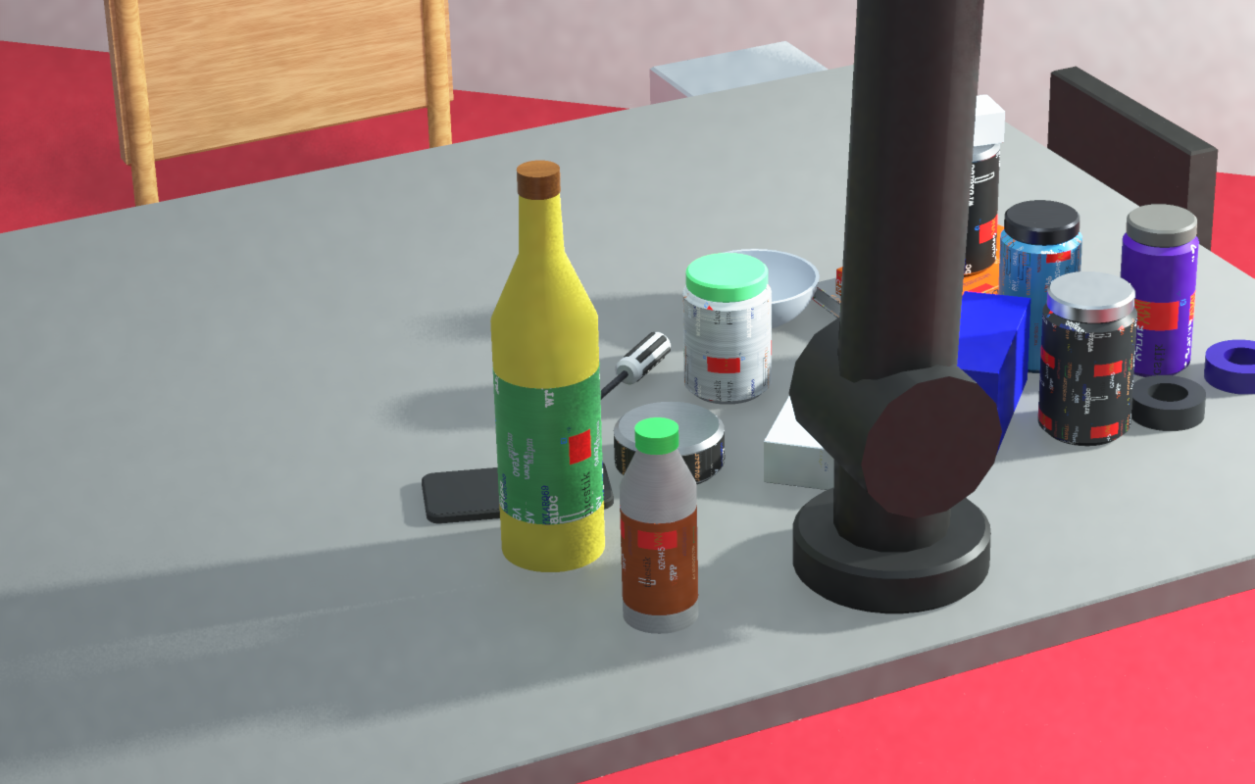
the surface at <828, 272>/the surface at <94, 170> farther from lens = the surface at <94, 170>
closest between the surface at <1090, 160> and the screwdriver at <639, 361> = the screwdriver at <639, 361>
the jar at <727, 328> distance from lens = 236 cm
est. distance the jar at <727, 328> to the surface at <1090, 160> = 233 cm
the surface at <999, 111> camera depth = 246 cm
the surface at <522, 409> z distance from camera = 211 cm
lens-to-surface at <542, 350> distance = 209 cm
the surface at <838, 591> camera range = 211 cm
